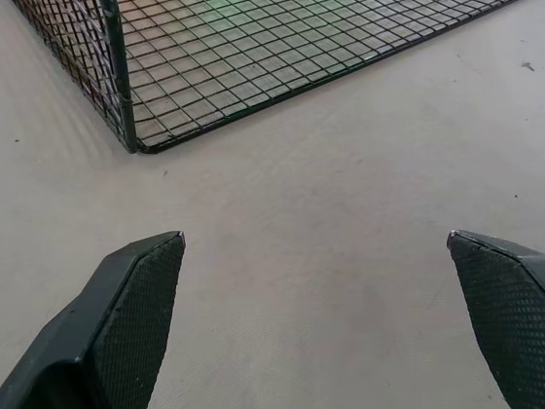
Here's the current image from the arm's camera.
> The spot at pixel [444, 53] is how far from the camera? A rough figure will do.
The camera is separated from the spot at pixel [444, 53] by 270 millimeters.
> In terms of depth, which comes first from the camera: the spot at pixel [225, 352] or the spot at pixel [229, 151]?
In the depth comparison of the spot at pixel [225, 352] and the spot at pixel [229, 151], the closer one is the spot at pixel [225, 352].
> depth from camera for the spot at pixel [233, 5]
A rough figure will do.
The photo places the spot at pixel [233, 5] at a depth of 278 millimeters.
> Of the spot at pixel [315, 77] and the spot at pixel [115, 304], which lies nearer to the camera?
Between the spot at pixel [315, 77] and the spot at pixel [115, 304], the one that comes first in depth is the spot at pixel [115, 304].
> Please tell me the depth of the spot at pixel [242, 249] as seen from the camera. A rough figure will do.
In camera coordinates, the spot at pixel [242, 249] has a depth of 166 millimeters.
